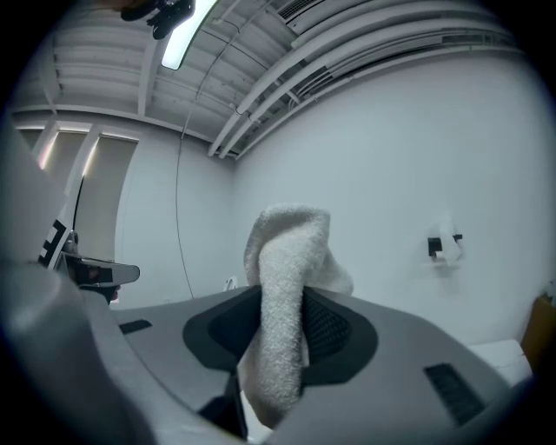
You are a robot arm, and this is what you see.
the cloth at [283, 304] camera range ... 4 in
